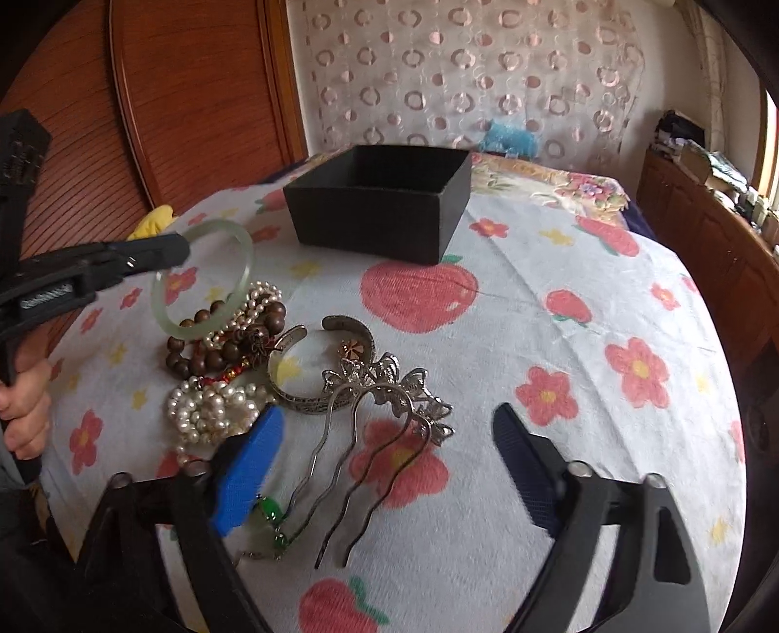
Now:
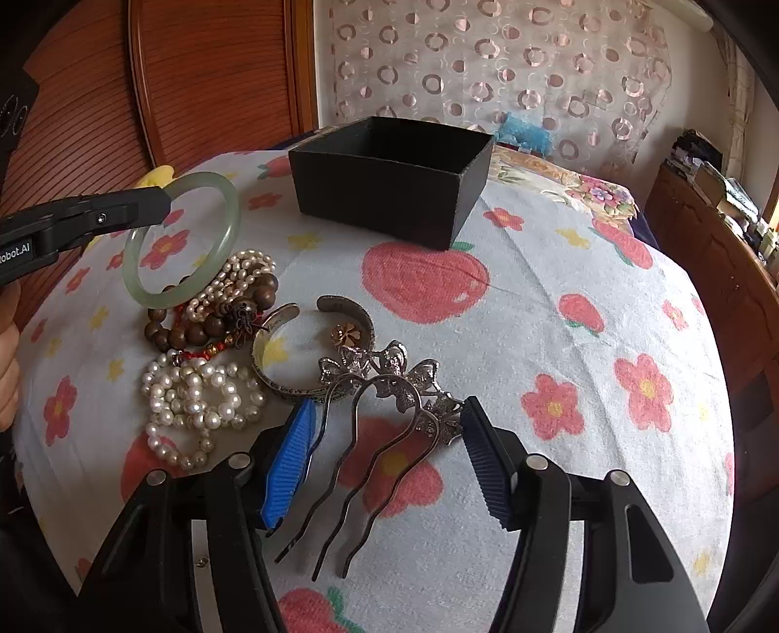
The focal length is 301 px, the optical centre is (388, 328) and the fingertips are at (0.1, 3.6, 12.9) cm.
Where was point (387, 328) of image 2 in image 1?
[387, 340]
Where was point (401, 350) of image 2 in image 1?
[393, 361]
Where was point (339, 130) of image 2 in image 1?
[327, 161]
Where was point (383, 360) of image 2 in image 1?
[378, 370]
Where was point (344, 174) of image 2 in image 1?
[336, 205]
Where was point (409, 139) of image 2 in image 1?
[390, 164]
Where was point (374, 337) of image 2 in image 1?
[374, 349]
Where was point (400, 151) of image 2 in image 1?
[383, 178]
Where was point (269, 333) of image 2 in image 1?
[282, 353]
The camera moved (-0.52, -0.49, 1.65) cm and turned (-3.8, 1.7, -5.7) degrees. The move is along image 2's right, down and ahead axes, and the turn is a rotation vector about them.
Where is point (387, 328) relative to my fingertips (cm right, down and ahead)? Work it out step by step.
In image 1: (387, 340)
Lens distortion: small
Without the rotation = (387, 340) rotated by (3.8, -1.7, 5.7) degrees = (378, 319)
Parallax in x = 378 − 387 = -9 px, too small to triangulate
Depth by eye ≈ 15.5 cm
Right of the camera = (x − centre x) × depth ÷ focal length = (387 − 388) × 15.5 ÷ 301 = -0.1 cm
Down from the camera = (y − centre y) × depth ÷ focal length = (328 − 328) × 15.5 ÷ 301 = 0.0 cm
From the fingertips = (right, down, depth) − fingertips = (-0.1, 0.0, 15.5) − (0.1, 3.6, 12.9) = (-0.2, -3.6, 2.6) cm
Would closing now pinch that exact spot? no
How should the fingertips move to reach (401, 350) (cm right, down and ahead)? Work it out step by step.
In image 1: (393, 361)
Lens distortion: too large to triangulate
Depth by eye ≈ 12.4 cm
Right of the camera = (x − centre x) × depth ÷ focal length = (401 − 388) × 12.4 ÷ 301 = 0.5 cm
Down from the camera = (y − centre y) × depth ÷ focal length = (350 − 328) × 12.4 ÷ 301 = 0.9 cm
From the fingertips = (right, down, depth) − fingertips = (0.5, 0.9, 12.4) − (0.1, 3.6, 12.9) = (0.4, -2.7, -0.5) cm
Would closing now pinch that exact spot? no
